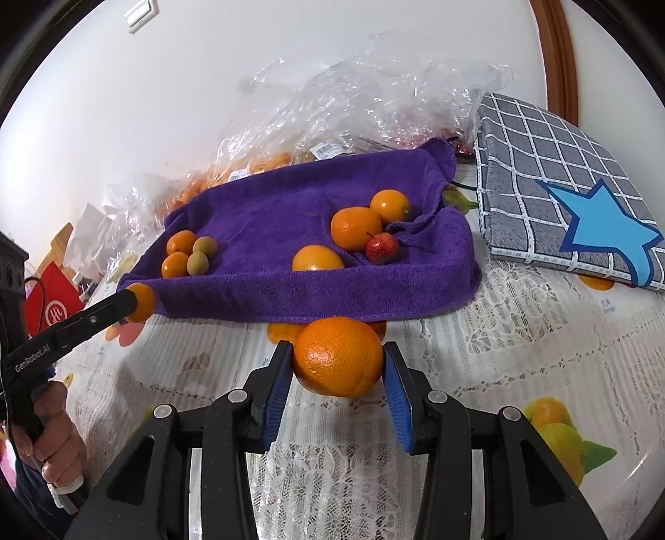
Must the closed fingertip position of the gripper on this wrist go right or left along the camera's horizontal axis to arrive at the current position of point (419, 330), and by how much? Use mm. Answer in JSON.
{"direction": "right", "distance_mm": 49}

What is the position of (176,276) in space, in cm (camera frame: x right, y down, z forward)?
(-16.6, -0.7, 22.8)

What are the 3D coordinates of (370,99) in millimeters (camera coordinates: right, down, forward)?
(50, -273, 310)

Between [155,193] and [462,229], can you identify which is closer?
[462,229]

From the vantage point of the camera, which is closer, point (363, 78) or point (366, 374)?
point (366, 374)

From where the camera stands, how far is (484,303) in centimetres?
14.8

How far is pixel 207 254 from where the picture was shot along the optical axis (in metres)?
0.25

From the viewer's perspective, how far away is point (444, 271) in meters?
0.13

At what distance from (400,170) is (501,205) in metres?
0.13

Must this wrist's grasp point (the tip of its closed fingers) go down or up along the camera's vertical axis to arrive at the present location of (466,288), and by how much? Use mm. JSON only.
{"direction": "up", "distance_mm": 33}

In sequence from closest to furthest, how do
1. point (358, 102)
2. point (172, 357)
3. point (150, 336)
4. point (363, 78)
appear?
point (172, 357) → point (150, 336) → point (363, 78) → point (358, 102)

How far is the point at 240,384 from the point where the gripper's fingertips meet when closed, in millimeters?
74

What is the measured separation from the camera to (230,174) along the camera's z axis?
15.65 inches

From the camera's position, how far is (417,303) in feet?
0.46

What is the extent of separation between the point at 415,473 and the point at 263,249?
22.2cm

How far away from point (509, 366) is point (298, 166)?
0.31 meters

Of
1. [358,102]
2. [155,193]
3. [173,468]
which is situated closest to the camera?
[173,468]

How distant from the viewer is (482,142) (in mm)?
238

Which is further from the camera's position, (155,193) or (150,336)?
(155,193)

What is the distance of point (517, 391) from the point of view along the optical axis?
0.10 meters

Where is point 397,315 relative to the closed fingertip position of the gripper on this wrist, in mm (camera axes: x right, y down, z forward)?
(35, -17, 20)

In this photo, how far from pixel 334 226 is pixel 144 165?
1.993ft

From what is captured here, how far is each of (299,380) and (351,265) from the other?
105 mm

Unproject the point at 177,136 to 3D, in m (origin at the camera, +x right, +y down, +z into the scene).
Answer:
(-0.352, -0.325, 0.418)

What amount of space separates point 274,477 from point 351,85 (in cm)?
45.4

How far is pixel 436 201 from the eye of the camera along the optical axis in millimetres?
186

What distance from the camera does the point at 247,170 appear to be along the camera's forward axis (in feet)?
1.23
